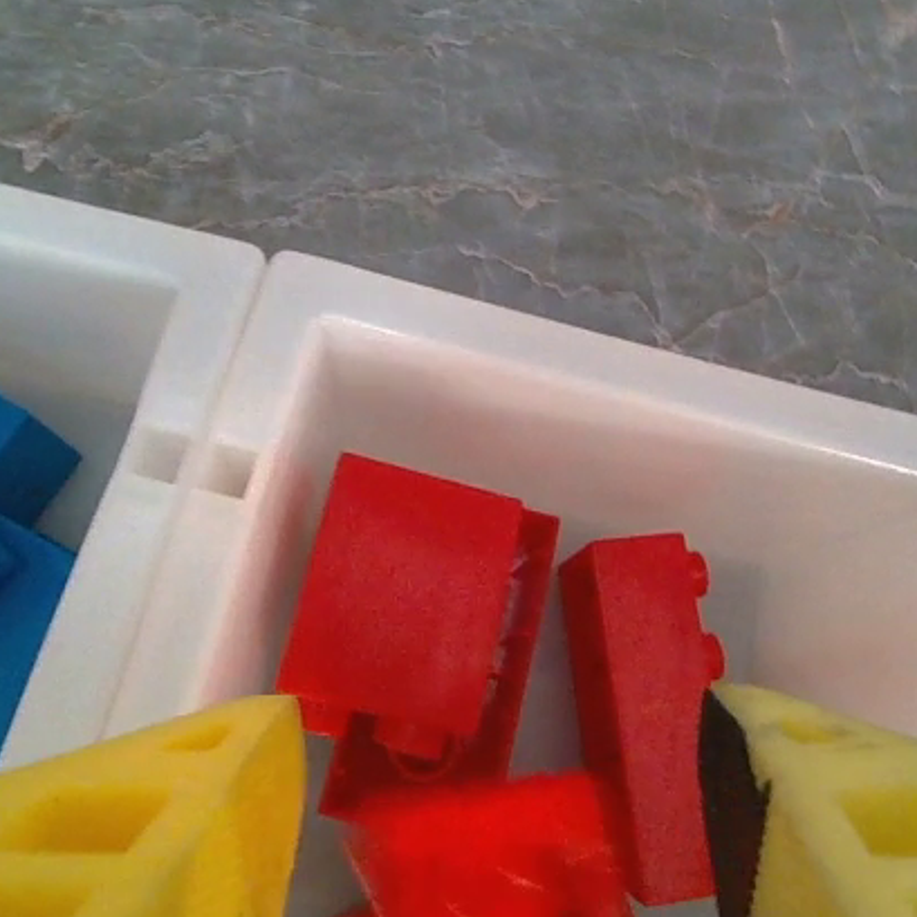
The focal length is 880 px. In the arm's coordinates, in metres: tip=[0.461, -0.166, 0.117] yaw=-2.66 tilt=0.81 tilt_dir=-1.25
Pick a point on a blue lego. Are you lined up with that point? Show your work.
Blue lego: pixel (5, 458)
Spot straight below the gripper: (453, 734)
Gap right in the picture: about -0.083 m
Gap up in the picture: about 0.049 m
Picture right, in the arm's axes = (cos(yaw), sin(yaw)) = (cos(-2.66), sin(-2.66)) = (-0.886, -0.463)
Picture up, in the arm's axes = (-sin(yaw), cos(yaw)) = (0.463, -0.886)
Move = gap right * picture right + gap up * picture up = -0.083 * (-0.886, -0.463) + 0.049 * (0.463, -0.886) = (0.096, -0.005) m
New position = tip + move = (0.461, -0.166) + (0.096, -0.005) = (0.557, -0.171) m
Distance to move = sqrt(0.096^2 + (-0.005)^2) = 0.096 m
Lined up (within 0.02 m)? 0.096 >= 0.02, so no
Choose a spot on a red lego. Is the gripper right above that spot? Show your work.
Red lego: pixel (646, 664)
Spot straight below the gripper: (453, 734)
Gap right in the picture: about 0.038 m
Gap up in the picture: about 0.012 m
Picture right, in the arm's axes = (cos(yaw), sin(yaw)) = (cos(-2.66), sin(-2.66)) = (-0.886, -0.463)
Picture up, in the arm's axes = (-sin(yaw), cos(yaw)) = (0.463, -0.886)
Move = gap right * picture right + gap up * picture up = 0.038 * (-0.886, -0.463) + 0.012 * (0.463, -0.886) = (-0.028, -0.028) m
New position = tip + move = (0.461, -0.166) + (-0.028, -0.028) = (0.433, -0.194) m
Distance to move = sqrt((-0.028)^2 + (-0.028)^2) = 0.040 m
Lined up (within 0.02 m)? 0.040 >= 0.02, so no
